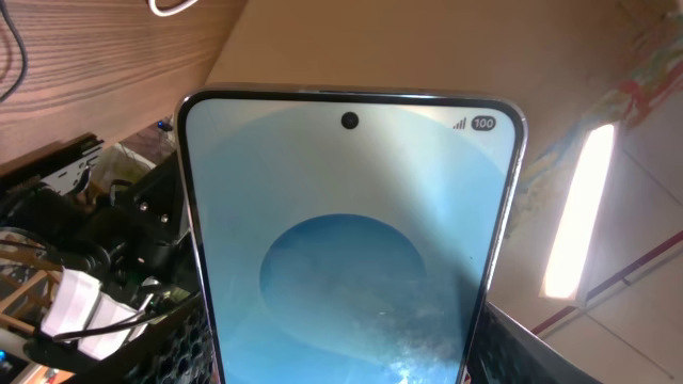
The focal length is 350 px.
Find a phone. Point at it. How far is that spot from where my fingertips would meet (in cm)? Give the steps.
Where the fingertips would meet: at (338, 315), depth ≈ 9.5 cm
Phone: at (349, 186), depth ≈ 7.4 cm
Forward = object depth − fingertip depth = 7.4 − 9.5 = -2.1 cm
Right of the fingertips ≈ 0.3 cm
Down from the fingertips ≈ -3.5 cm
Distance = √(forward² + right² + down²) = √((-2.1)² + 0.3² + (-3.5)²) = 4.1 cm
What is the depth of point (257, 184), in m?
0.07
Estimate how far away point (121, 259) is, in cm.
42.2
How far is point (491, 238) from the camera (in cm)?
7.8
